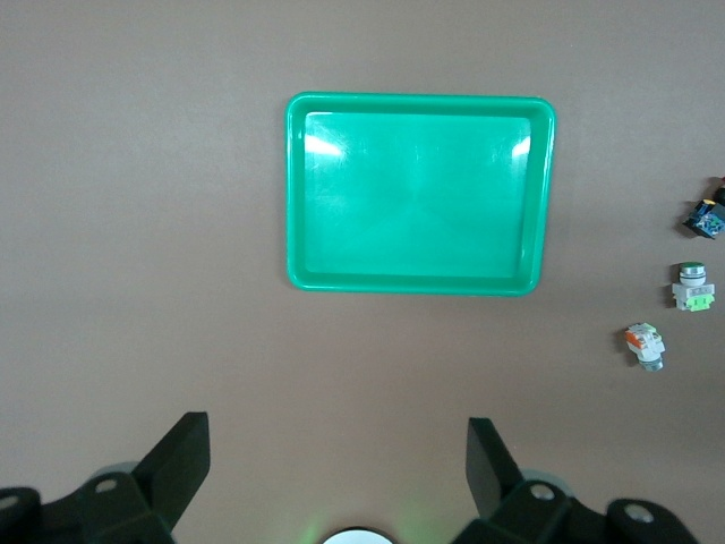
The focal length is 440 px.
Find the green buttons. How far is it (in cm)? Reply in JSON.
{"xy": [644, 346], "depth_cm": 59.9}
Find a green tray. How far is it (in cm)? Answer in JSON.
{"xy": [297, 192], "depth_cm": 57.5}
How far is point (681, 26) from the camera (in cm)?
54.1
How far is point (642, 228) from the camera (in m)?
0.598
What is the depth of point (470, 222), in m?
0.596
